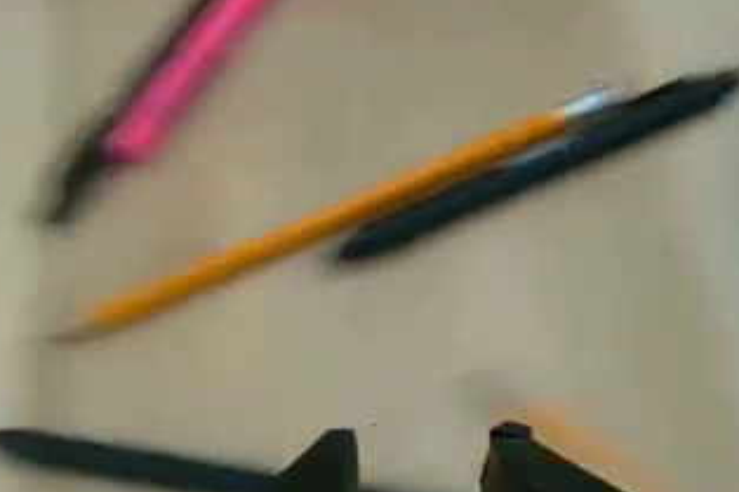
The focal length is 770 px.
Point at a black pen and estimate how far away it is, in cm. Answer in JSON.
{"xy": [693, 95], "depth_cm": 23.3}
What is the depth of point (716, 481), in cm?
19.5
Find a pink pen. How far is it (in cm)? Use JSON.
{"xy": [222, 38], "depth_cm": 25.3}
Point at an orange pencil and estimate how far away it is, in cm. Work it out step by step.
Position in the image: (154, 297)
Endpoints: (60, 338), (612, 97)
Size in the image = √((612 - 60)² + (338 - 97)²) = 602 px
True size ≈ 18.3 cm
Distance from the camera = focal length · true size / size in the image = 770 · 18.3 / 602 = 23.4 cm
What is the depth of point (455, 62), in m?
0.252
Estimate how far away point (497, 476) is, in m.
0.095
